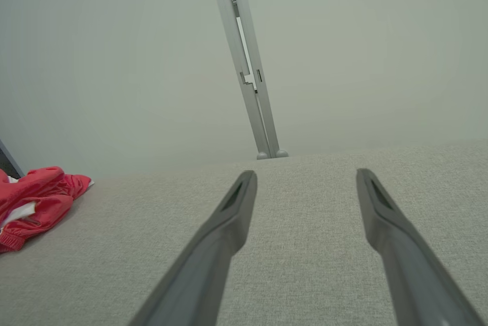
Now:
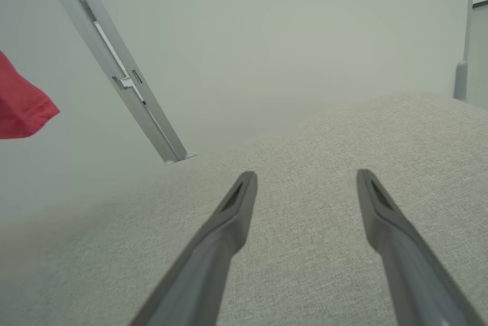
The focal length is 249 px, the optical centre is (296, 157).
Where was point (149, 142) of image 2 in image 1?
[251, 133]
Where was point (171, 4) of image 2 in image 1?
[304, 19]
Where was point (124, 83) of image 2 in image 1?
[246, 78]
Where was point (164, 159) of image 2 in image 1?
[259, 153]
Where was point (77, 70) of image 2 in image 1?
[214, 62]
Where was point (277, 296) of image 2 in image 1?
hidden
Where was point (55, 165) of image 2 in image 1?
[174, 134]
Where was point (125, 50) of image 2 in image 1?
[255, 52]
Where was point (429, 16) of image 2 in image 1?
out of view
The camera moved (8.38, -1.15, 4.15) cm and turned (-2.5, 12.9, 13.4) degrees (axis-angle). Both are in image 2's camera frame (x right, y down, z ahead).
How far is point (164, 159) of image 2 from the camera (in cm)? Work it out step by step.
Match in image 1: (259, 153)
Lens distortion: small
Without the rotation = (259, 153) rotated by (2.5, -12.9, -13.4) degrees = (198, 158)
Disparity in x = 198 - 164 = 34 px
Pixels from centre = 198 - 296 = -98 px
Depth = (focal length · move right - pixels from centre · move ahead) / disparity = (249 · 8.38 - (-98) · 4.15) / 34 = (2086.62 - (-406.7)) / 34 = 2493.32 / 34 = 73.3 cm
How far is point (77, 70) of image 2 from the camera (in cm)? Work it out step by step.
Match in image 1: (214, 62)
Lens distortion: too large to triangulate
Estimated depth ≈ 58.6 cm
